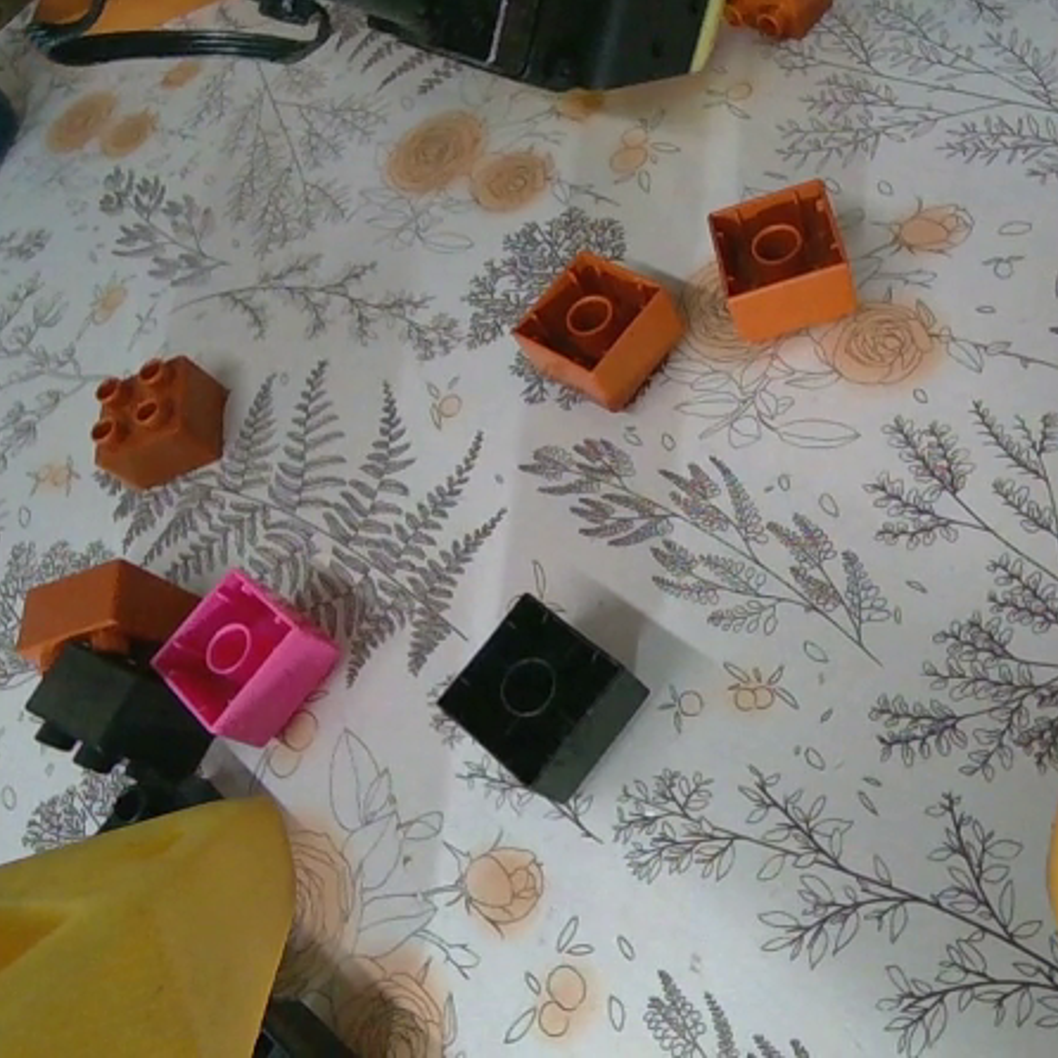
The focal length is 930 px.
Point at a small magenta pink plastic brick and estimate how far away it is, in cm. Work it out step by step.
Location: (243, 660)
Opposite edges: (189, 615), (297, 708)
Apparent size = √((297 - 189)² + (708 - 615)²) = 143 px
Real size ≈ 3.7 cm
Distance from the camera = focal length · real size / apparent size = 930 · 3.7 / 143 = 24.1 cm
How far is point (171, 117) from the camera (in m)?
0.406
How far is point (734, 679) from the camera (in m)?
0.212
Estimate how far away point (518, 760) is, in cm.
19.5
